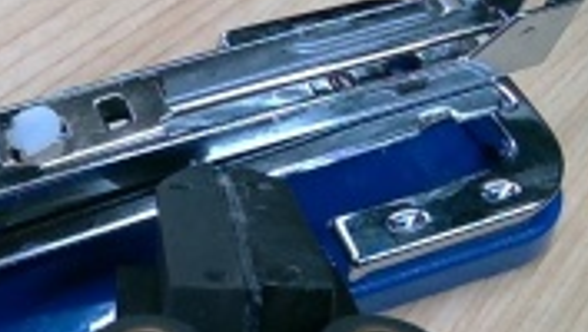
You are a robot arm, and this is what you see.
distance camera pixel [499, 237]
0.127 metres.
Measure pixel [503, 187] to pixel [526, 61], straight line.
0.022 metres.
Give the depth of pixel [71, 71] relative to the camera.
0.148 metres.
